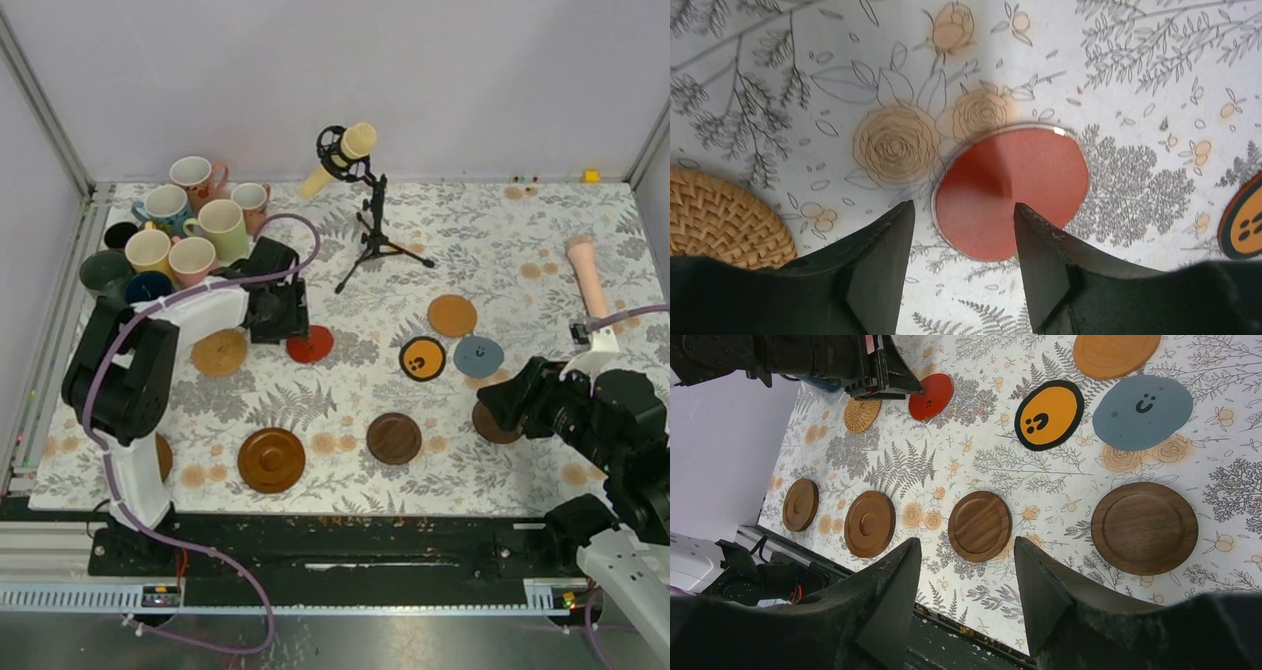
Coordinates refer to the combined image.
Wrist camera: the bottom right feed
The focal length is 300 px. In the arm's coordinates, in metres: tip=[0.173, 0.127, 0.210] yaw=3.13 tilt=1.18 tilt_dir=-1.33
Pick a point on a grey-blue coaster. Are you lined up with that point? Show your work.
Grey-blue coaster: pixel (1143, 411)
Spot straight below the gripper: (1072, 560)
Error right in the picture ≈ 0.084 m
Error up in the picture ≈ 0.148 m
Picture right, in the arm's axes = (cos(yaw), sin(yaw)) = (cos(3.13), sin(3.13)) = (-1.000, 0.012)
Picture up, in the arm's axes = (-sin(yaw), cos(yaw)) = (-0.012, -1.000)
Move = error right × picture right + error up × picture up = 0.084 × (-1.000, 0.012) + 0.148 × (-0.012, -1.000) = (-0.086, -0.147) m
New position = tip + move = (0.173, 0.127) + (-0.086, -0.147) = (0.087, -0.020) m
Distance to move = √((-0.086)² + (-0.147)²) = 0.170 m
Lined up (within 0.02 m)? 0.170 ≥ 0.02, so no
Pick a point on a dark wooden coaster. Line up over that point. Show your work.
Dark wooden coaster: pixel (1143, 527)
Spot straight below the gripper: (1072, 560)
Error right in the picture ≈ 0.070 m
Error up in the picture ≈ 0.028 m
Picture right, in the arm's axes = (cos(yaw), sin(yaw)) = (cos(3.13), sin(3.13)) = (-1.000, 0.012)
Picture up, in the arm's axes = (-sin(yaw), cos(yaw)) = (-0.012, -1.000)
Move = error right × picture right + error up × picture up = 0.070 × (-1.000, 0.012) + 0.028 × (-0.012, -1.000) = (-0.070, -0.027) m
New position = tip + move = (0.173, 0.127) + (-0.070, -0.027) = (0.103, 0.100) m
Distance to move = √((-0.070)² + (-0.027)²) = 0.075 m
Already lined up (within 0.02 m)? 0.075 ≥ 0.02, so no
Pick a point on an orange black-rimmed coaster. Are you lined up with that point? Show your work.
Orange black-rimmed coaster: pixel (1049, 413)
Spot straight below the gripper: (1072, 560)
Error right in the picture ≈ -0.013 m
Error up in the picture ≈ 0.174 m
Picture right, in the arm's axes = (cos(yaw), sin(yaw)) = (cos(3.13), sin(3.13)) = (-1.000, 0.012)
Picture up, in the arm's axes = (-sin(yaw), cos(yaw)) = (-0.012, -1.000)
Move = error right × picture right + error up × picture up = -0.013 × (-1.000, 0.012) + 0.174 × (-0.012, -1.000) = (0.011, -0.174) m
New position = tip + move = (0.173, 0.127) + (0.011, -0.174) = (0.184, -0.047) m
Distance to move = √(0.011² + (-0.174)²) = 0.174 m
Lined up (within 0.02 m)? 0.174 ≥ 0.02, so no
